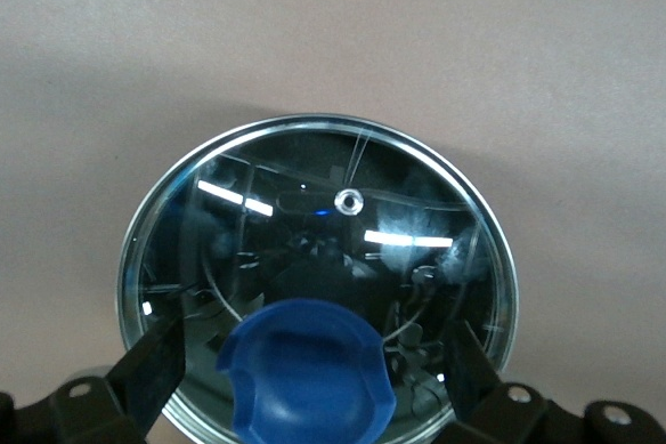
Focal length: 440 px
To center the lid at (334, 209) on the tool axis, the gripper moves 6mm to the right and 40mm up.
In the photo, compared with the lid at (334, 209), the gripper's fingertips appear lower.
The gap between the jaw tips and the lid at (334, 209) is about 80mm.
